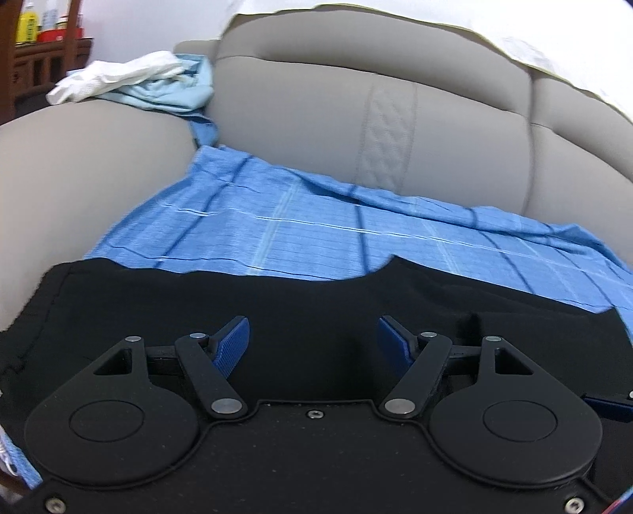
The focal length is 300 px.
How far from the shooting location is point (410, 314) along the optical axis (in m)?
0.214

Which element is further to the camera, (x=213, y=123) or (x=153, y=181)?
(x=213, y=123)

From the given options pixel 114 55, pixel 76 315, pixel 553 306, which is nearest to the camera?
pixel 76 315

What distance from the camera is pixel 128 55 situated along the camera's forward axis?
2.400 feet

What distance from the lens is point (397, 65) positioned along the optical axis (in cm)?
46.1

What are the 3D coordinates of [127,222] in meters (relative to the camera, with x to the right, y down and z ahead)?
(-0.227, -0.031, 0.301)

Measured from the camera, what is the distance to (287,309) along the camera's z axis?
201 mm

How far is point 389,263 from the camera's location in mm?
261

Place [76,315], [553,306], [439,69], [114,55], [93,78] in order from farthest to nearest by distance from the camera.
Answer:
[114,55], [439,69], [93,78], [553,306], [76,315]

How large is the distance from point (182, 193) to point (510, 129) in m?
0.620

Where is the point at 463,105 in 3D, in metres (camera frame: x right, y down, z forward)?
(0.283, -0.275, 0.465)

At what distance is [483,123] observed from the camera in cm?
46.4

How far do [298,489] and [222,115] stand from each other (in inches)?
22.89

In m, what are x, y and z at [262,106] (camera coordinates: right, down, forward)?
(-0.099, -0.262, 0.490)

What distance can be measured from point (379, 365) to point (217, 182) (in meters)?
0.383

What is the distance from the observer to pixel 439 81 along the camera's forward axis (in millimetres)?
465

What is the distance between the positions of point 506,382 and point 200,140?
0.532 metres

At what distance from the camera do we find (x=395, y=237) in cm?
35.8

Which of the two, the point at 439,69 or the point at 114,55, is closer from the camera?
the point at 439,69

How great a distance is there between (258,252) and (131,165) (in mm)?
231

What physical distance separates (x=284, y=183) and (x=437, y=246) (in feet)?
0.848

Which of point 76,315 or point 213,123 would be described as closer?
point 76,315

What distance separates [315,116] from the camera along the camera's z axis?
0.479 meters
